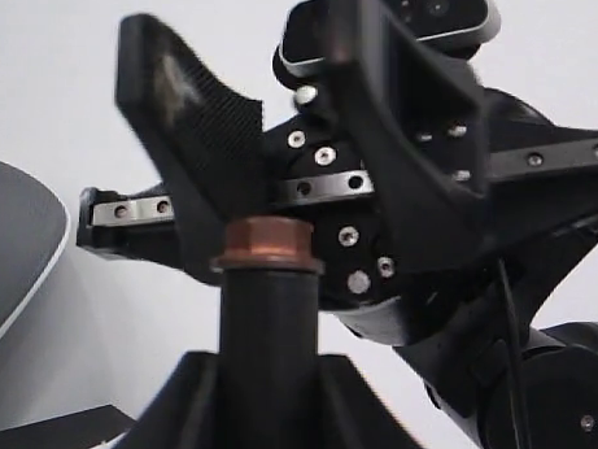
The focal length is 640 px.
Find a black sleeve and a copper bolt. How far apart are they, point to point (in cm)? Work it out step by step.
Black sleeve: at (265, 360), depth ≈ 10.4 cm
Copper bolt: at (267, 244), depth ≈ 10.9 cm
Difference in the image plane ≈ 1.8 cm
Depth difference = 10.9 - 10.4 = 0.5 cm
Straight-line distance = sqrt(difference in the image plane^2 + depth difference^2) = sqrt(1.8^2 + 0.5^2) = 1.9 cm
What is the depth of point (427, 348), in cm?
27.3
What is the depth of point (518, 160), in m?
0.166
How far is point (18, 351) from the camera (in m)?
0.937
